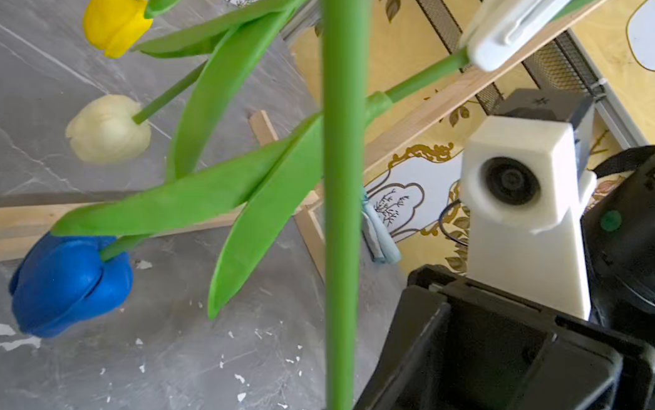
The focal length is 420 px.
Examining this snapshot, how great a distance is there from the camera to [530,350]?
16.0 cm

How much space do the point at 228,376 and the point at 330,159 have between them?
1.087ft

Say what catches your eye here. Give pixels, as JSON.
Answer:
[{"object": "yellow tulip", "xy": [113, 16]}]

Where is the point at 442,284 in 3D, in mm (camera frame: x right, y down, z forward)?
(50, 32, 183)

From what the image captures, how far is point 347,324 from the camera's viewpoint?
0.226 ft

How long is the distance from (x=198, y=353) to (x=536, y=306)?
257 mm

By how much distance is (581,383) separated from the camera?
0.455 ft

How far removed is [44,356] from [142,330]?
6.5cm

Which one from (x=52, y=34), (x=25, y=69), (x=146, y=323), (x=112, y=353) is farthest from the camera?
(x=52, y=34)

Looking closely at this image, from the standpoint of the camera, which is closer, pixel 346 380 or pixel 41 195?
pixel 346 380

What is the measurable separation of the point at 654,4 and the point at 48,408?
0.85 metres

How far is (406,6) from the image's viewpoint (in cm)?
79.1

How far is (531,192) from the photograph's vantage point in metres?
0.15

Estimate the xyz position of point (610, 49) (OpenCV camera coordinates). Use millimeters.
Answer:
(443, -227, 653)

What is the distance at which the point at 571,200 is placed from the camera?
14.5 centimetres

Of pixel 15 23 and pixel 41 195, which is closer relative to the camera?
pixel 41 195

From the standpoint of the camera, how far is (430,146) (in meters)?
0.79

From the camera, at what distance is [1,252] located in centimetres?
23.9
